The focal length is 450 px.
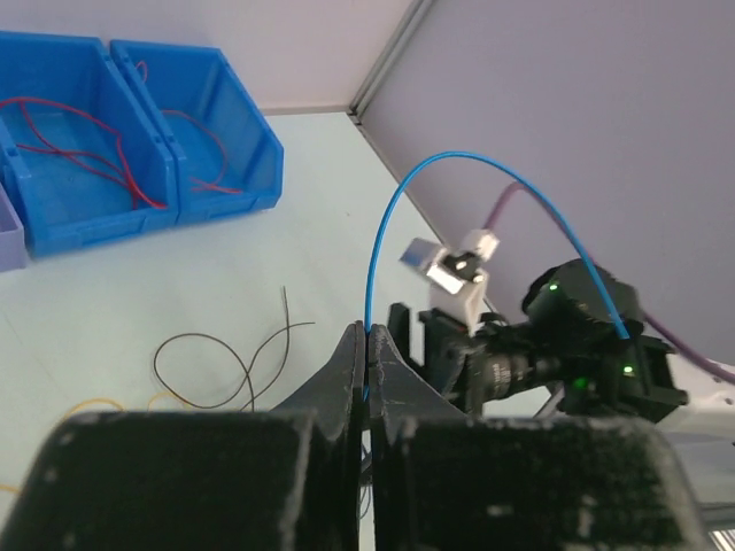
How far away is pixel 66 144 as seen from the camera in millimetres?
579

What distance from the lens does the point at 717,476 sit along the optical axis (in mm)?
452

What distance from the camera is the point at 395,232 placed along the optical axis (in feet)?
2.736

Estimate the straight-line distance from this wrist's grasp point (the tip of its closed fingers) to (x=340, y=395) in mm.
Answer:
63

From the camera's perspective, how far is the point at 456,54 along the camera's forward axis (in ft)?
2.738

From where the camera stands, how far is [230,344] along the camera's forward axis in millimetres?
555

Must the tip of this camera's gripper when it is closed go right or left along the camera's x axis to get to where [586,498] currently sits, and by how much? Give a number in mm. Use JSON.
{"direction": "right", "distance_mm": 17}

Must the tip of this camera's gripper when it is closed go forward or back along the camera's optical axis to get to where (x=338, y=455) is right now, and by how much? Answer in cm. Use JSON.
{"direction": "back", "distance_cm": 10.4}

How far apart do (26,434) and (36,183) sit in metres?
0.299

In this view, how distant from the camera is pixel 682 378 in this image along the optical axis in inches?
14.22

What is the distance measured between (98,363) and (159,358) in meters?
0.059

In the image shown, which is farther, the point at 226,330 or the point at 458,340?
the point at 226,330

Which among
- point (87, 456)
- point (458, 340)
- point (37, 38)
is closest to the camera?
point (87, 456)

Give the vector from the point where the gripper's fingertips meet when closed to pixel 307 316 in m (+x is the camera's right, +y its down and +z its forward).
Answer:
(-0.089, 0.035, 0.486)

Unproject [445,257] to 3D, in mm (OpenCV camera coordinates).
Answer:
(52, -15, 319)

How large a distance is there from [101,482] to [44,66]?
0.681 m

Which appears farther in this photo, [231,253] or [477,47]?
[477,47]

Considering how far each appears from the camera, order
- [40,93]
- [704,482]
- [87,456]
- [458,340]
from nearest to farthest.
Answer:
1. [87,456]
2. [458,340]
3. [704,482]
4. [40,93]

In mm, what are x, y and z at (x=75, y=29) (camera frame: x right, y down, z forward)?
(-356, -300, 534)

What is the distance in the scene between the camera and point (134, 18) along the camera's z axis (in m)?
0.565

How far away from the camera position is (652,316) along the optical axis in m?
0.742

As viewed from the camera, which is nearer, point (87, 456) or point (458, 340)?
point (87, 456)

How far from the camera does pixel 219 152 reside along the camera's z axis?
2.327 ft

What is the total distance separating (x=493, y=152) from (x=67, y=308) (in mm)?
718

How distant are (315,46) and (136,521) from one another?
881mm

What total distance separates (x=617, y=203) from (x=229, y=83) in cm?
63.8

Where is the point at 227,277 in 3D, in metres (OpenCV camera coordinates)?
(-0.193, -0.002, 0.603)
